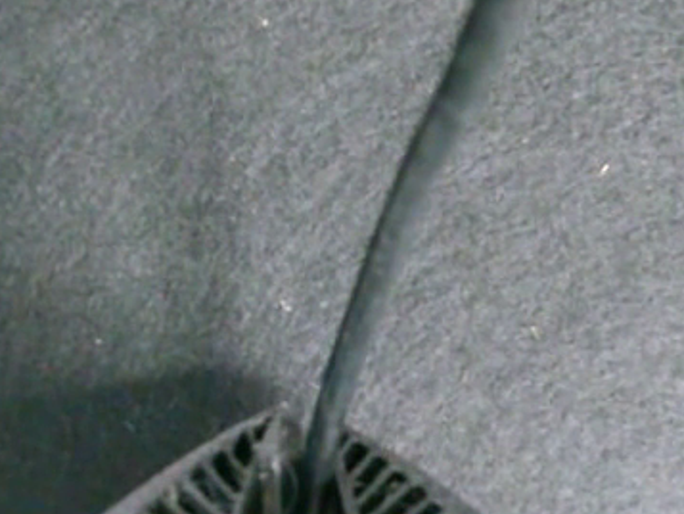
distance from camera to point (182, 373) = 14.6 cm
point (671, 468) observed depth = 14.2 cm
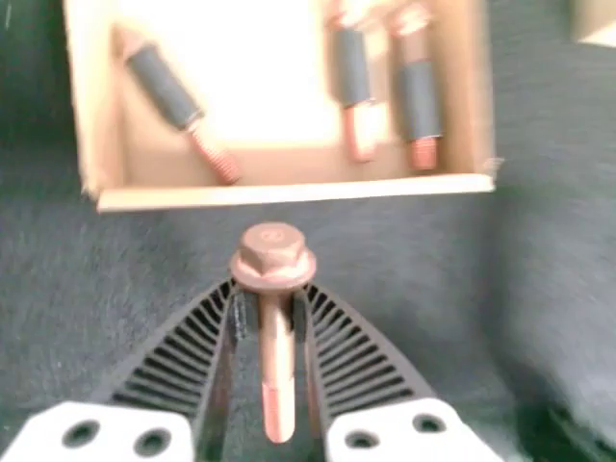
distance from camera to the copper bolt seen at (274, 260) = 10.9 cm
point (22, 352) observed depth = 18.7 cm
